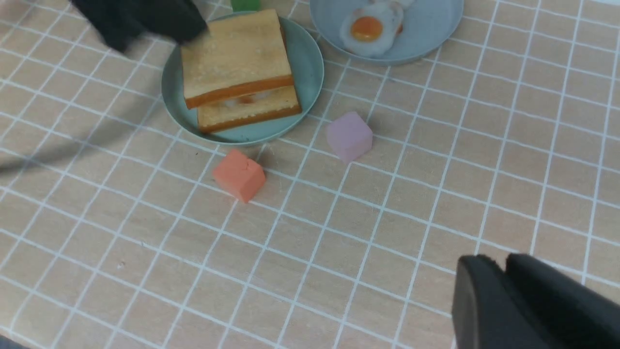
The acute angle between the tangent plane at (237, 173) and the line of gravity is 85 deg.
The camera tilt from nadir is 27 deg.
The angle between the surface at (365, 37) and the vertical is 74 deg.
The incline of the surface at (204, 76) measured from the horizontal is 5 deg.
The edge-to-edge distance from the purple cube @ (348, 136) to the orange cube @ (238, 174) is 7.3 cm.
